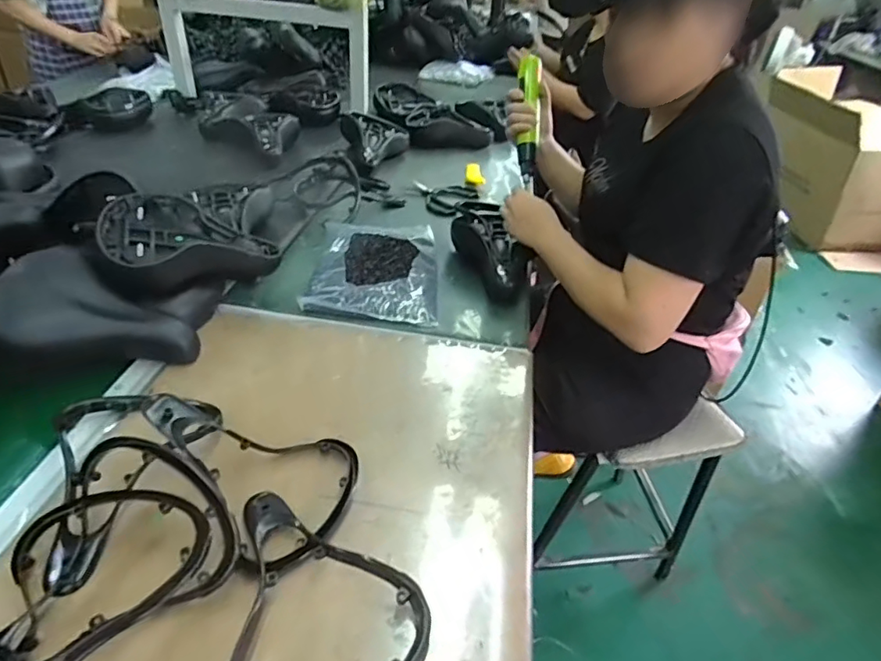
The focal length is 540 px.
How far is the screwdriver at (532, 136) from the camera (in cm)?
99.2
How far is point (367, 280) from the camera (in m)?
0.963
